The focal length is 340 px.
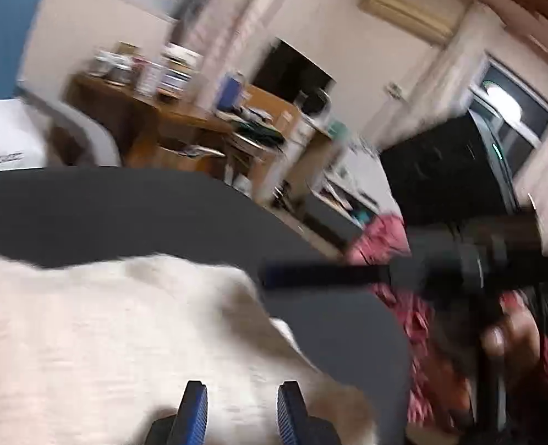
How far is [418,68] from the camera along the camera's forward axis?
8.564 feet

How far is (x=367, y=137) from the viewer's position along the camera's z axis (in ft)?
9.409

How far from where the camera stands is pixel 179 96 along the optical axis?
1.360 meters

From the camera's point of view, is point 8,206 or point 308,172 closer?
point 8,206

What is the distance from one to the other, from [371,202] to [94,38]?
89.84 inches

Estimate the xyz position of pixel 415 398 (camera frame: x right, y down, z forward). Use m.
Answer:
(0.445, 0.501, 0.857)

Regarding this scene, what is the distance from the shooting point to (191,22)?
145.9 centimetres

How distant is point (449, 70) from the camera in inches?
95.11

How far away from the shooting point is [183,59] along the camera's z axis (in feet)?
4.543

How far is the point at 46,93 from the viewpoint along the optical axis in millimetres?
791

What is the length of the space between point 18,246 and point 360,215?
2638mm

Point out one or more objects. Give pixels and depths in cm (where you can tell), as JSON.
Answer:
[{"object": "cream knit sweater", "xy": [72, 356]}, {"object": "dark worktop", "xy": [117, 213], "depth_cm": 40.2}]

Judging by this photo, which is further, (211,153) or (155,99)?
(211,153)

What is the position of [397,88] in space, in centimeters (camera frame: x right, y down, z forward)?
(108.7, -122.6, 270.7)

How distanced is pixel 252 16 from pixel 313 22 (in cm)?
112.4

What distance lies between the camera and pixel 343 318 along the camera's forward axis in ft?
1.548

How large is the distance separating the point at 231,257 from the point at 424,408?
81.8cm

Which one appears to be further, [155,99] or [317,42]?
[317,42]
